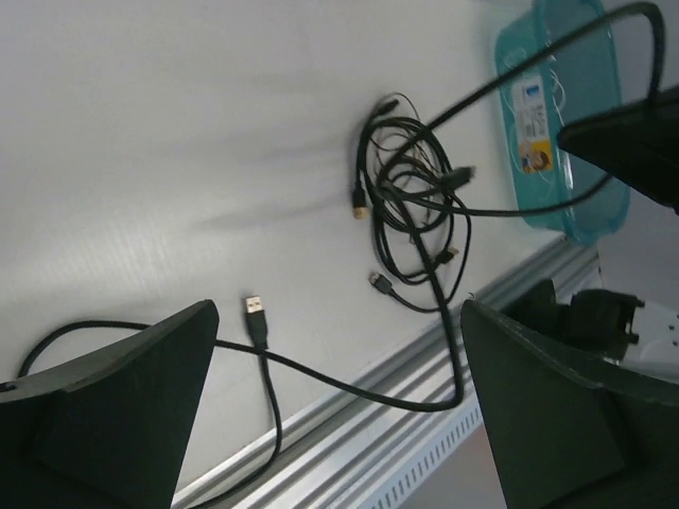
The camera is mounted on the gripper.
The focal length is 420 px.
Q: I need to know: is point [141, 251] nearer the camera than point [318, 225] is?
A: yes
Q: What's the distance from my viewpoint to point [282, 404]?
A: 38.5 centimeters
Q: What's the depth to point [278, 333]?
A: 38.1 centimeters
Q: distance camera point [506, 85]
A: 58.7 centimeters
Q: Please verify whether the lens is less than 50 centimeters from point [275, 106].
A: yes
